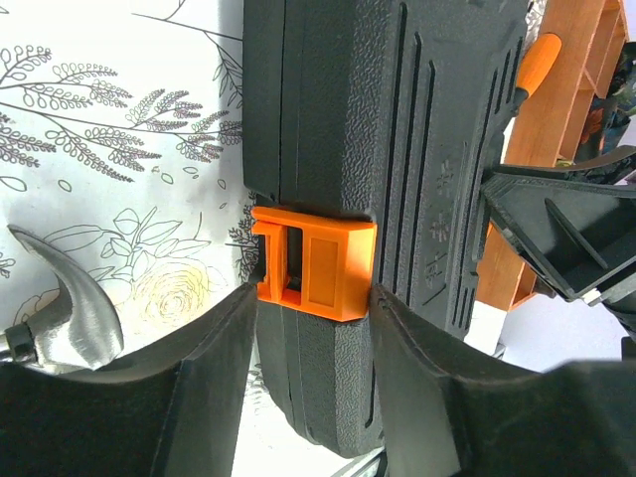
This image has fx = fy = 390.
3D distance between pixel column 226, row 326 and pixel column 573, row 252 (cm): 21
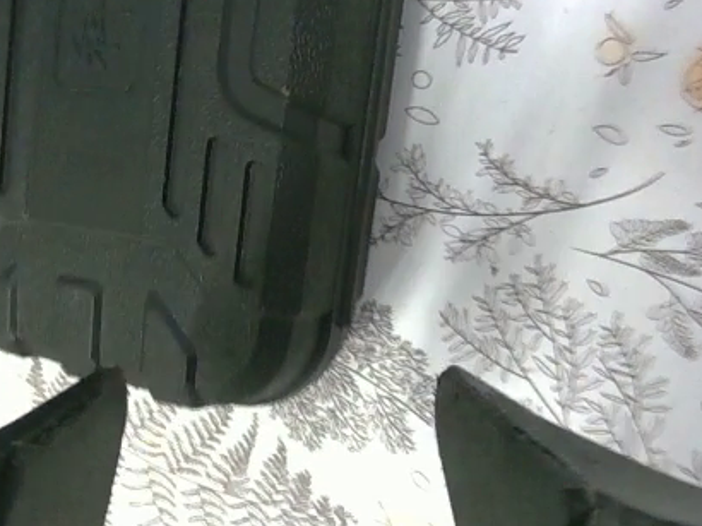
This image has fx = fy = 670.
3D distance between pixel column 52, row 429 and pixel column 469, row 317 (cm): 15
